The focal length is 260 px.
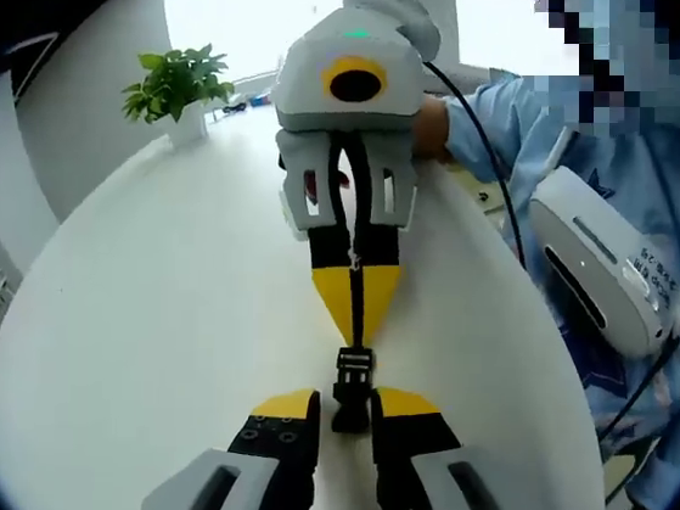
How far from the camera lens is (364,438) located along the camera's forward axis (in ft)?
0.389

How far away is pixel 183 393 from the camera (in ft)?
0.462

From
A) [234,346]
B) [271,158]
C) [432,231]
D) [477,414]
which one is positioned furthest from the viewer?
[271,158]

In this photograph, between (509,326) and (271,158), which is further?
(271,158)

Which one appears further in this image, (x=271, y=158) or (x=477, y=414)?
(x=271, y=158)

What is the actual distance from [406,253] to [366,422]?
0.470ft

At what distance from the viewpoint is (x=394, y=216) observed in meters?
0.151

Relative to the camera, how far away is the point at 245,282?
21.4cm

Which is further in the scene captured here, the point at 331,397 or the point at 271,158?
the point at 271,158

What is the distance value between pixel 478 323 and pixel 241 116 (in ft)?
3.326

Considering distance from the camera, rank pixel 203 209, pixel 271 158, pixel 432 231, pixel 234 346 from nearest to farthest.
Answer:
pixel 234 346 → pixel 432 231 → pixel 203 209 → pixel 271 158

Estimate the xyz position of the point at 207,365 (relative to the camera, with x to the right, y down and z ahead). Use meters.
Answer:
(-0.097, 0.079, 0.158)

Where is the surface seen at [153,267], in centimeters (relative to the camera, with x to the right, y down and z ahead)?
(-21.7, 1.1, 24.5)

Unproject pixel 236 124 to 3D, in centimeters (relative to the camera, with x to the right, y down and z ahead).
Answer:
(-33.6, -43.3, 72.6)

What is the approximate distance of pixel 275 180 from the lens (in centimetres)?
35.0

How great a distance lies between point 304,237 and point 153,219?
12.82 inches

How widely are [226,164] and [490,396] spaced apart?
20.12 inches

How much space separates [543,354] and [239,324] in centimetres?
23.2

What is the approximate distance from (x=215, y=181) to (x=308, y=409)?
40.1 centimetres

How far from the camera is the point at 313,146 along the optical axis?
0.477 feet

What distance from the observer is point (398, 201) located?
0.495 feet

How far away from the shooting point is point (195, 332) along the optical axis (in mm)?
179

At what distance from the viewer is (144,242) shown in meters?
0.287
